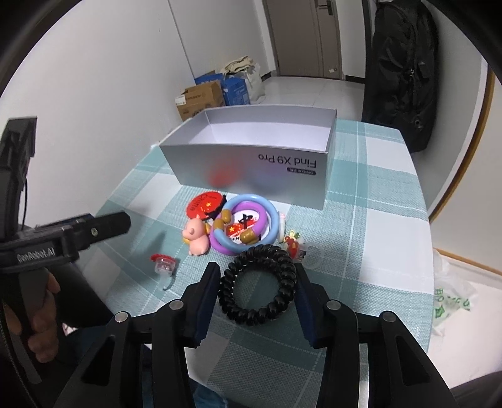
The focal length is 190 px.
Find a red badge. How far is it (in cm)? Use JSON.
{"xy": [206, 201], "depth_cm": 19.9}
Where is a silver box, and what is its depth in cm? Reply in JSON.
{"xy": [274, 152], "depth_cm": 14.3}
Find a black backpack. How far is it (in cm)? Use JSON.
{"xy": [386, 95], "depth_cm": 30.0}
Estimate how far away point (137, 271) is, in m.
0.165
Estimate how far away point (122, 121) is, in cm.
77.3
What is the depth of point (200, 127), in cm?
24.4
